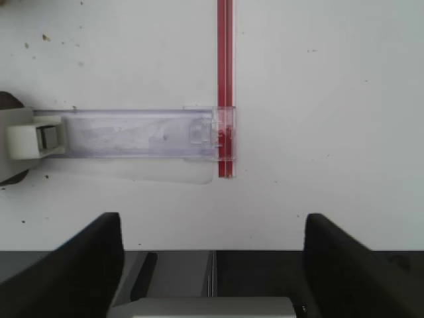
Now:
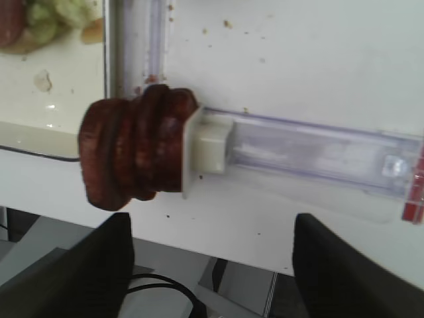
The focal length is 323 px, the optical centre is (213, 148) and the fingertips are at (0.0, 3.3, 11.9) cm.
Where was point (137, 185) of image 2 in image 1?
out of view
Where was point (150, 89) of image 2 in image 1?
out of view
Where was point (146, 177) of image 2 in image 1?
out of view
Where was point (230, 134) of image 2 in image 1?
[52, 127]
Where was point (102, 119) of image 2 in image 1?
out of view
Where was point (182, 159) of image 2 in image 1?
out of view
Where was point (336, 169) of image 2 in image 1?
[158, 145]
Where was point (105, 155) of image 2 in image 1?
out of view
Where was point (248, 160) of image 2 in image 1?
[84, 151]
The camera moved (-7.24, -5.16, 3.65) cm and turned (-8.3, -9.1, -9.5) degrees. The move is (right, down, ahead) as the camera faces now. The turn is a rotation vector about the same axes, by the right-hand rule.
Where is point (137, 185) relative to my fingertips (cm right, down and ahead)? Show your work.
In image 1: out of view, so can't triangulate
Depth ≈ 16.2 cm
Right of the camera = (x − centre x) × depth ÷ focal length = (137 − 213) × 16.2 ÷ 323 = -3.8 cm
Down from the camera = (y − centre y) × depth ÷ focal length = (185 − 148) × 16.2 ÷ 323 = 1.9 cm
From the fingertips = (right, down, depth) − fingertips = (-3.8, 1.9, 16.2) − (0.0, 3.3, 11.9) = (-3.8, -1.4, 4.3) cm
Between the fingers? no
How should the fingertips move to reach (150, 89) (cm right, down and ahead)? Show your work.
In image 1: out of view, so can't triangulate
Depth ≈ 15.9 cm
Right of the camera = (x − centre x) × depth ÷ focal length = (150 − 213) × 15.9 ÷ 323 = -3.1 cm
Down from the camera = (y − centre y) × depth ÷ focal length = (89 − 148) × 15.9 ÷ 323 = -2.9 cm
From the fingertips = (right, down, depth) − fingertips = (-3.1, -2.9, 15.9) − (0.0, 3.3, 11.9) = (-3.1, -6.2, 4.0) cm
Between the fingers? no
